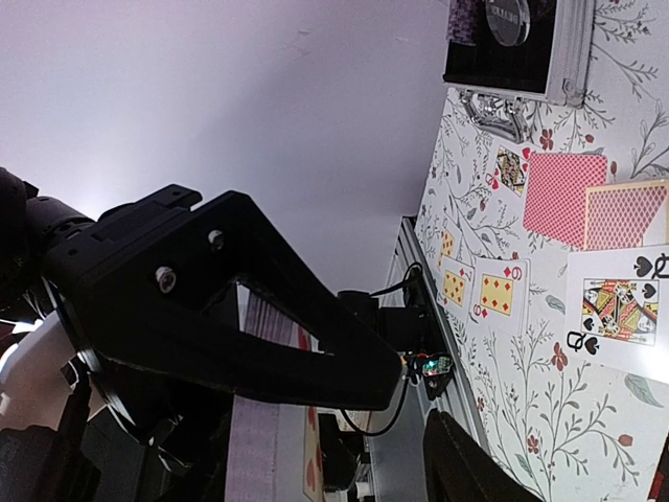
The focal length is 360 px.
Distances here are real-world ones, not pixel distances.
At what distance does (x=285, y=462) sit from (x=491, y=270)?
300 mm

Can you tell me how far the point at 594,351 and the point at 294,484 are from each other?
179 millimetres

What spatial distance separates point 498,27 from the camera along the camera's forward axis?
259mm

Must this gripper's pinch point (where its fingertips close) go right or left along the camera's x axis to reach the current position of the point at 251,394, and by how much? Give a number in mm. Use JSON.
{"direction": "left", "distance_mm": 21}

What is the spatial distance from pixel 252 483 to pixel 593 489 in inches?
8.78

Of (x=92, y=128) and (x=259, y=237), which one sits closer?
(x=259, y=237)

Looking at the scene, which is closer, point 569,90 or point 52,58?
point 569,90

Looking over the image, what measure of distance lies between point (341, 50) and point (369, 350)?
47.8 cm

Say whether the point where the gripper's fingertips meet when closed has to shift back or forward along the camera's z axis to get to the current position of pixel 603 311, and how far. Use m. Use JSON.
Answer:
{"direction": "forward", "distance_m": 0.061}

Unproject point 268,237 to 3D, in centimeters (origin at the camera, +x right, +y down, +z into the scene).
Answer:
(-2.1, -0.4, 10.8)

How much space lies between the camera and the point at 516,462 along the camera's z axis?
0.24 metres

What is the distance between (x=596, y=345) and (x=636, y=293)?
1.58 inches

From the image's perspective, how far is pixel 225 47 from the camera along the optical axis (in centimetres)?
43.4

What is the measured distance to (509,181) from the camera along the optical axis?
293 millimetres

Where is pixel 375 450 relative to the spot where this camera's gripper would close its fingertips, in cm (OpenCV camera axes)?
(8.4, 38.3, 59.5)

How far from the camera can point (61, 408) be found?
9.1 centimetres

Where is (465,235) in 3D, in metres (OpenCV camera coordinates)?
(0.144, -0.015, 0.380)

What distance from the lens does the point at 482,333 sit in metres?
0.33

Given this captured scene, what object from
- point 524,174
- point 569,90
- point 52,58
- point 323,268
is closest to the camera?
point 569,90

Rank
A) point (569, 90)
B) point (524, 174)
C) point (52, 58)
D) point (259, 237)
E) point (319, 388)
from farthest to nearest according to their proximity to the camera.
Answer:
point (52, 58), point (524, 174), point (569, 90), point (259, 237), point (319, 388)

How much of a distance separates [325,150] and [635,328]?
491 mm

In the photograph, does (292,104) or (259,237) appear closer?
(259,237)

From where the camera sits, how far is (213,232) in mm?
99

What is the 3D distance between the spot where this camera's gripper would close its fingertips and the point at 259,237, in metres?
0.06

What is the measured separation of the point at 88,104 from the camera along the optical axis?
449 millimetres

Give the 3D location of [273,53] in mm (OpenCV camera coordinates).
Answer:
(-89, -277, 449)

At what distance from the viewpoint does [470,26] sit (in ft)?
0.98
